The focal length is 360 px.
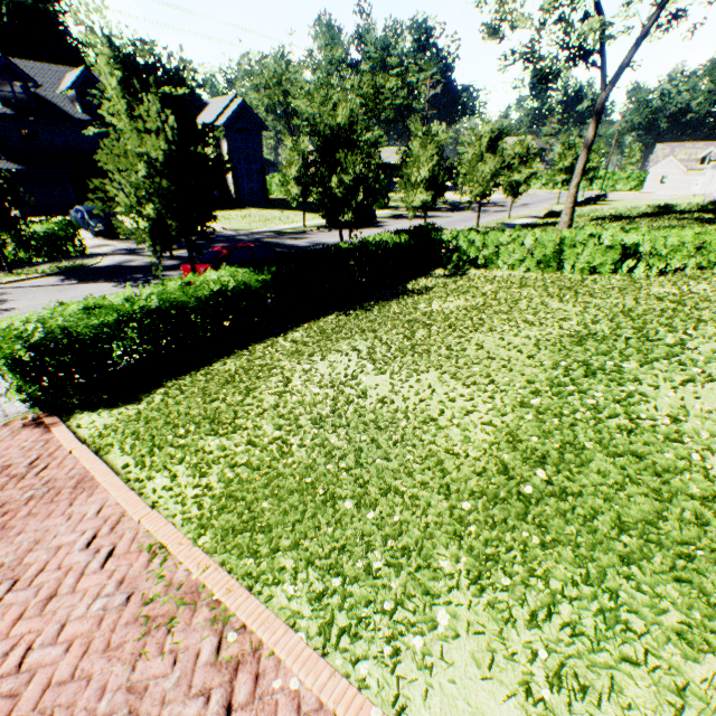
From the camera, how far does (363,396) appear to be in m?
6.18

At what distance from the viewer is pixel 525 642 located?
2688 mm

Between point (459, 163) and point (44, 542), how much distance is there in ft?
166

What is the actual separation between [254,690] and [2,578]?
3113mm

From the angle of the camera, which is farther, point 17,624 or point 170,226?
point 170,226

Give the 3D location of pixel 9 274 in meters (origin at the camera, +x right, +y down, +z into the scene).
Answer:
(-15.71, -3.76, 16.14)

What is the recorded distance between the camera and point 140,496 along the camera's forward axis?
467cm

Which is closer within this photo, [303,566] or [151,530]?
[303,566]

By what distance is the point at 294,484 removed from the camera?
4.45m

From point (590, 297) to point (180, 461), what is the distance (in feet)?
34.8

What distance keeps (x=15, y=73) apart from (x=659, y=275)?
41.6m

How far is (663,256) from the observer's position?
438 inches

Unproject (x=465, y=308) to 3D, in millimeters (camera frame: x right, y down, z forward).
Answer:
(3053, -1408, 10125)

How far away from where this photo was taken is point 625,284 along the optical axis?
35.0 feet

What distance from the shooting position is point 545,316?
8836 mm

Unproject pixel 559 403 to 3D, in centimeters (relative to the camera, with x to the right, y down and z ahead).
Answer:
(284, 64, 504)

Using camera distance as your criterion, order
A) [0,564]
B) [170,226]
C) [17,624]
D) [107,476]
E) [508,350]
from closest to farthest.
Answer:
[17,624] → [0,564] → [107,476] → [508,350] → [170,226]

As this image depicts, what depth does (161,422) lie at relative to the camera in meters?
6.36

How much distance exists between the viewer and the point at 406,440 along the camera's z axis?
5.09 metres

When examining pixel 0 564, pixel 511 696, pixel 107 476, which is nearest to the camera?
pixel 511 696

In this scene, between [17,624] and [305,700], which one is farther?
[17,624]

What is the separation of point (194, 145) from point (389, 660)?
1147 centimetres

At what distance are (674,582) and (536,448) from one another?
1.53 m
